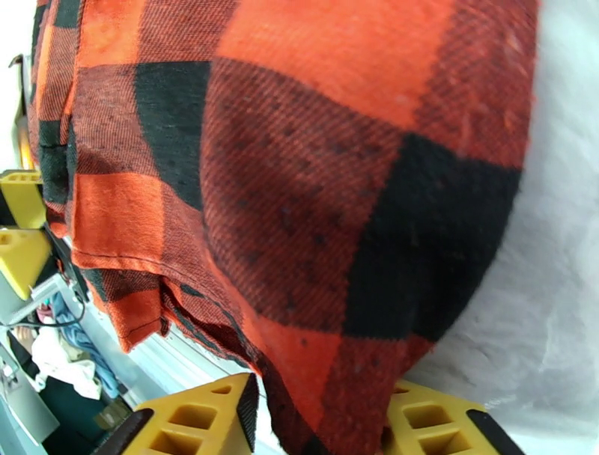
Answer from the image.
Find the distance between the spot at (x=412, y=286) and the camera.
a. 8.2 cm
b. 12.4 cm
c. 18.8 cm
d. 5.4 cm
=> d
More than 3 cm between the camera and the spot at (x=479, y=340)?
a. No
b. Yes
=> b
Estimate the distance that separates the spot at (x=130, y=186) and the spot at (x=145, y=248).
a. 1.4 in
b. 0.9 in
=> b
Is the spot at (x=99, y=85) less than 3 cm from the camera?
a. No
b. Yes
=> a
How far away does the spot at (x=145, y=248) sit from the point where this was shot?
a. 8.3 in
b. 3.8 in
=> b
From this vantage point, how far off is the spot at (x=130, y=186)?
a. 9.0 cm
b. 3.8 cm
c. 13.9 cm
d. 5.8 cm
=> a
